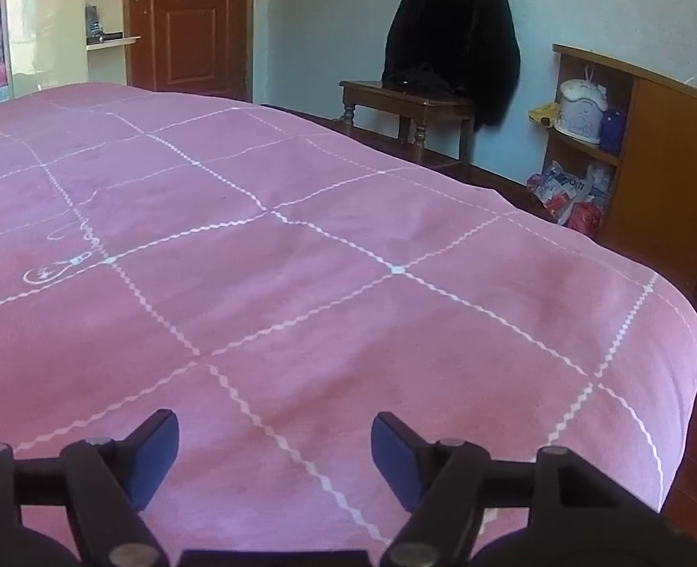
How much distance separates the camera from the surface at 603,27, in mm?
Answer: ~1570 mm
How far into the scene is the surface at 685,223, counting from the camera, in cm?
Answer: ~126.0 cm
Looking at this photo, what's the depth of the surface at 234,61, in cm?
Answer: ~274.9 cm
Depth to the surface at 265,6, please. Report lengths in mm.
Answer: ~2675 mm
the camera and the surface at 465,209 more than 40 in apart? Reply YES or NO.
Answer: NO
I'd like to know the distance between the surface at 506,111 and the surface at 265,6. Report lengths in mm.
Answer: ~1747 mm
